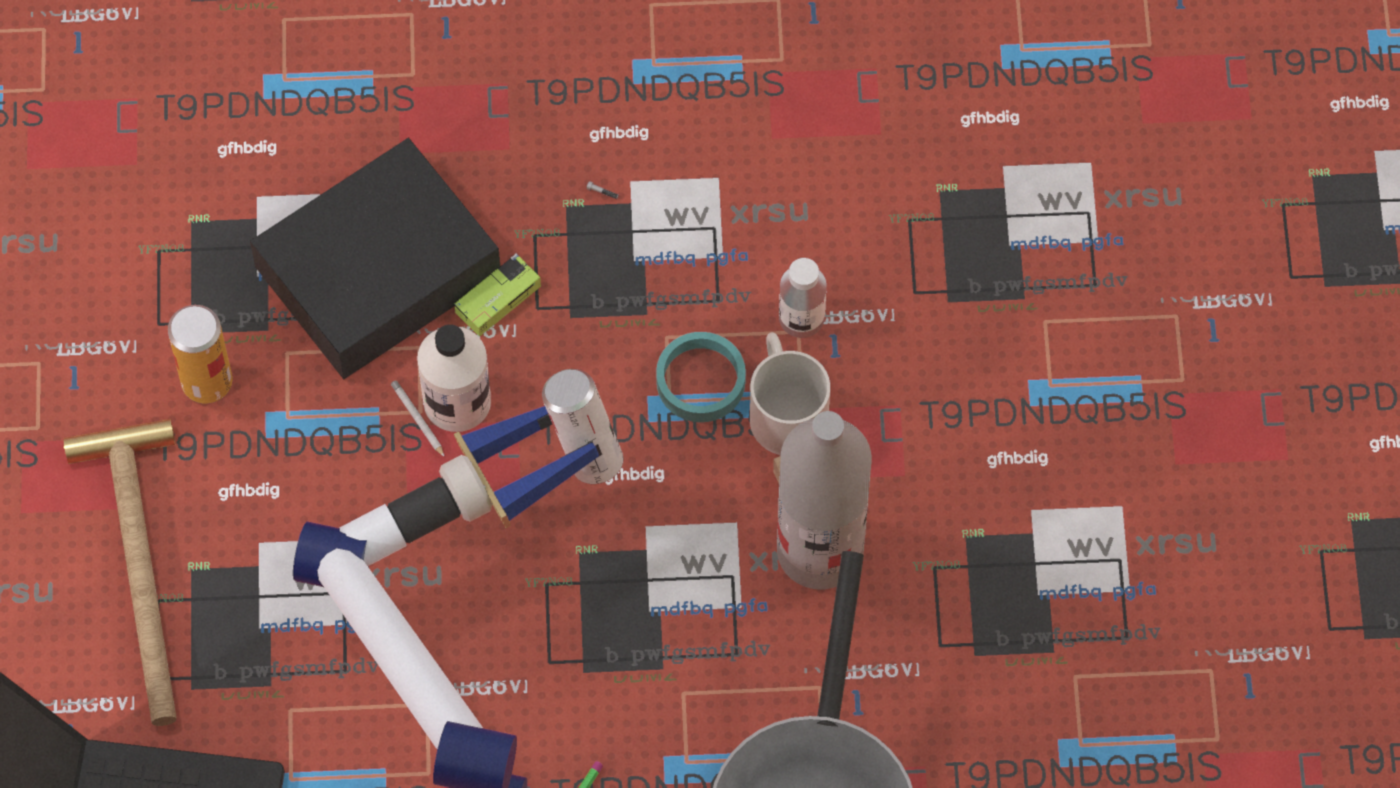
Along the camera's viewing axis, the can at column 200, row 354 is 454 cm out.
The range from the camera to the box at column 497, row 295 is 468 cm.
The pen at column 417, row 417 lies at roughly 464 cm from the camera.
